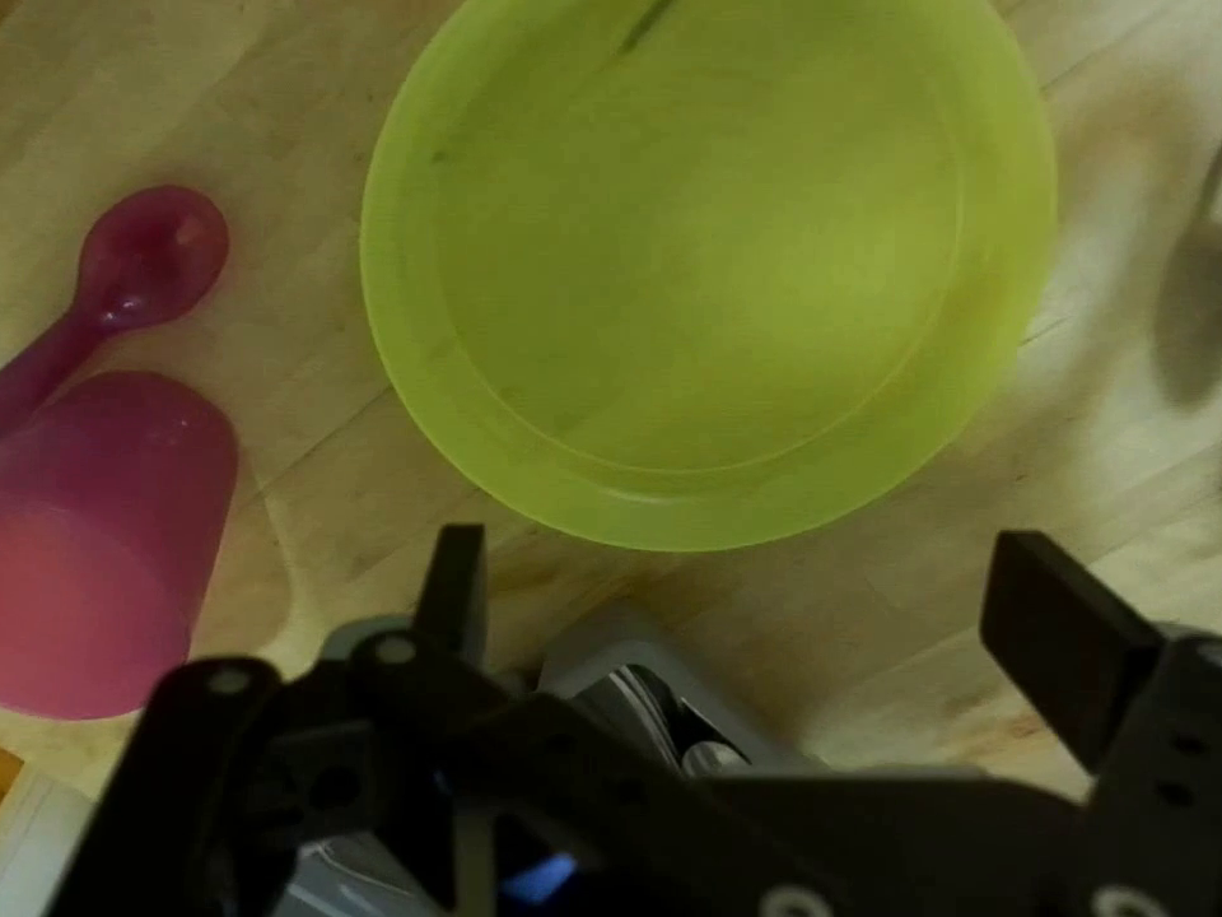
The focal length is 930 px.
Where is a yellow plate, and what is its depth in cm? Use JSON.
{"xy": [708, 274], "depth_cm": 27.2}
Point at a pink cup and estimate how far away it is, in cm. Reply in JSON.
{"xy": [60, 575], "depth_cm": 22.8}
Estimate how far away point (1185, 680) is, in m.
0.109
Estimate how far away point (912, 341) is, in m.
0.282
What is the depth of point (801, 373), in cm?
28.9
